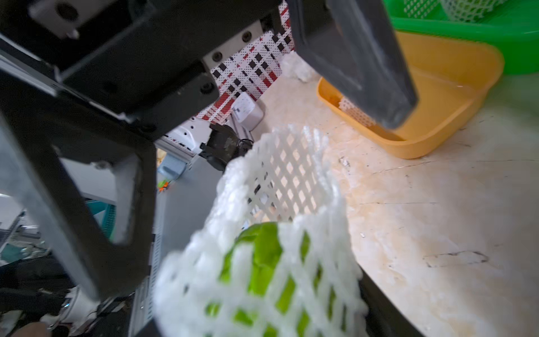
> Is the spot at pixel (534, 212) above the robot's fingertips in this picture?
Yes.
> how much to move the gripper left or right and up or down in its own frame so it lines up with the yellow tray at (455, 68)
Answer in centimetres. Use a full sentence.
In the gripper's own frame, pointing the fingers straight at the yellow tray at (455, 68) calls for a shift of 27.3 cm right and 8.3 cm up.
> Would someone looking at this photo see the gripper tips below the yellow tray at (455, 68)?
Yes.
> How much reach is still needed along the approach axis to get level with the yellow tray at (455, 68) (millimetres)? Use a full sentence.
Along the gripper's pointing direction, the yellow tray at (455, 68) lies ahead of the fingertips by 252 mm.
